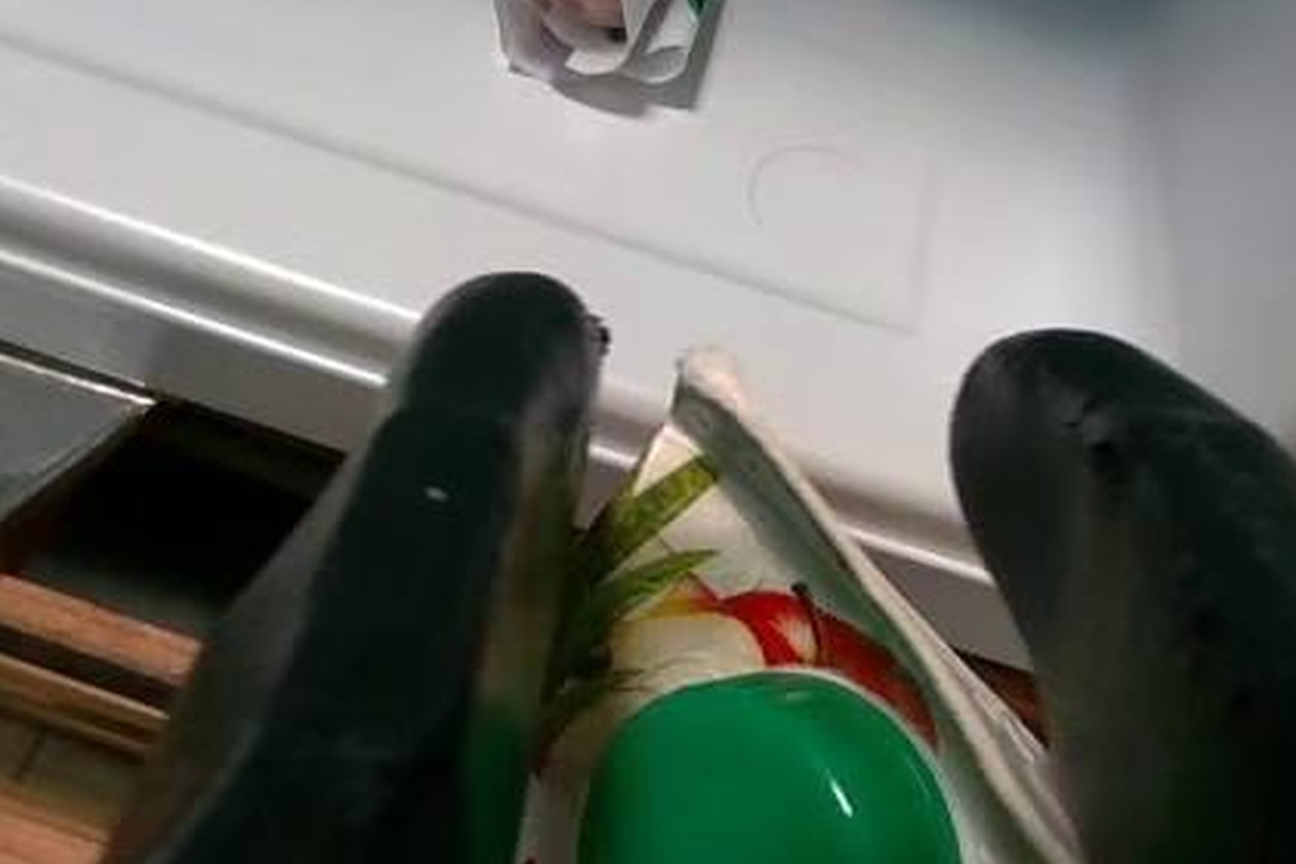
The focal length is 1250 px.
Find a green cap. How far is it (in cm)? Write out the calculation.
Location: (766, 837)
Endpoints: (581, 843), (958, 843)
Span in pixels = 958 − 581 = 377 px
True span ≈ 2.7 cm
Depth = focal length × true span / span in pixels = 1250 × 2.7 / 377 = 9.0 cm
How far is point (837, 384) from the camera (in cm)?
18.1
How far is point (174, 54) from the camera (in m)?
0.201
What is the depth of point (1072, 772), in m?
0.083
